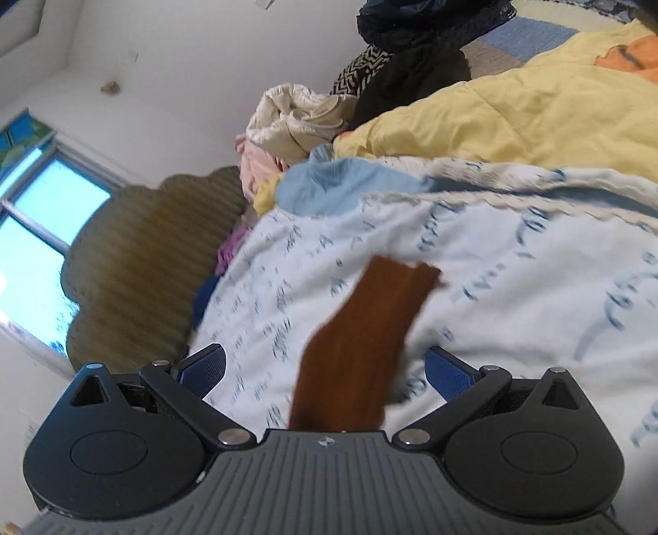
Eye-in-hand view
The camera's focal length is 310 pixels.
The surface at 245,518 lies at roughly 3.5 cm from the camera.
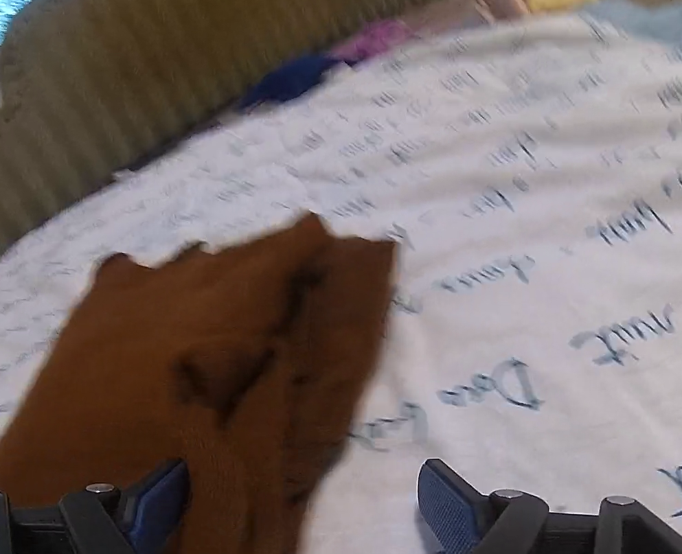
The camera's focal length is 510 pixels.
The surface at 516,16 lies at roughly 70.8 cm from the camera.
